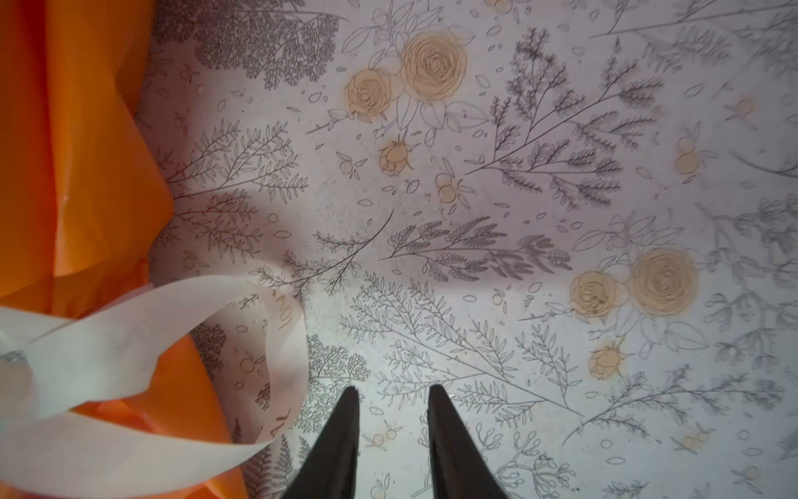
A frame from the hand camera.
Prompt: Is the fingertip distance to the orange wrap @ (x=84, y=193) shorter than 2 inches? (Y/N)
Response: N

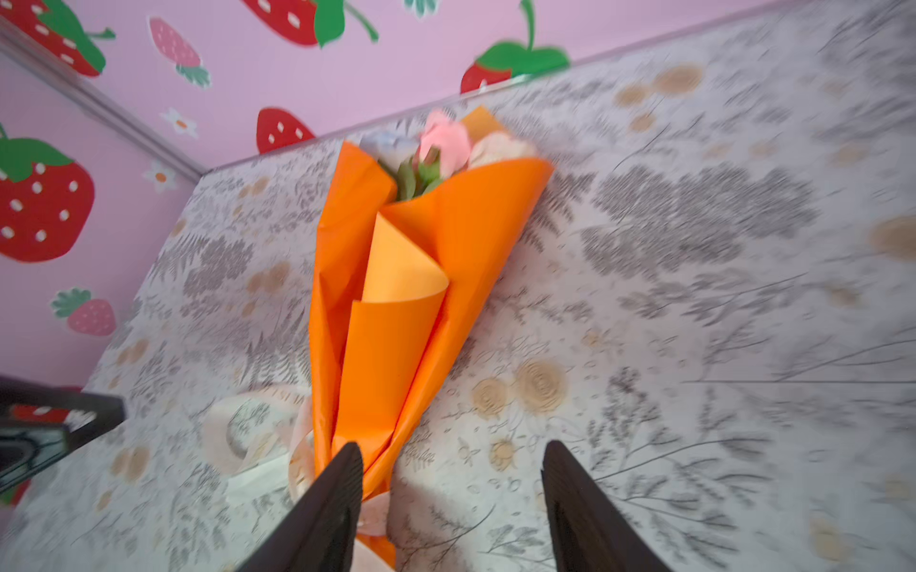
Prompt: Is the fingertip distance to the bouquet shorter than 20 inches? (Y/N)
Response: Y

